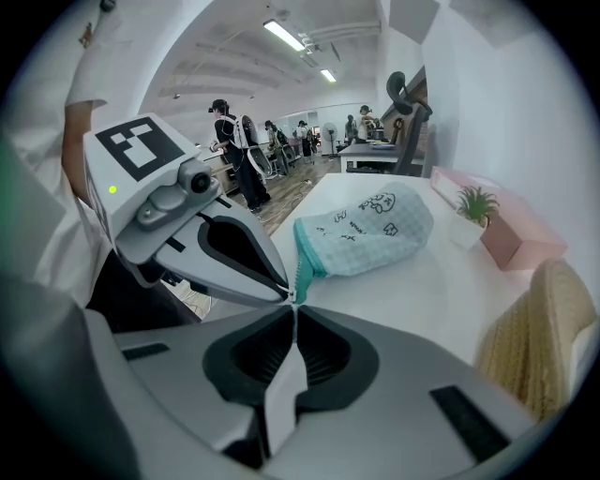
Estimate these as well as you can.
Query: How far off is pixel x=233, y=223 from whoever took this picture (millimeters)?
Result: 118 millimeters
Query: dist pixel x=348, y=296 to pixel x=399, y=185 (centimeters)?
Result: 15.0 centimeters
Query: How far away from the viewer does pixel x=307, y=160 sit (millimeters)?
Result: 4919 millimeters
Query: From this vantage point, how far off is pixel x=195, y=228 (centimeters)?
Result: 9.7 centimeters
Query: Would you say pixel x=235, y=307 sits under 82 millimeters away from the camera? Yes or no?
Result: no
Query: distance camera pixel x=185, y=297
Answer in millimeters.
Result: 1090 millimeters
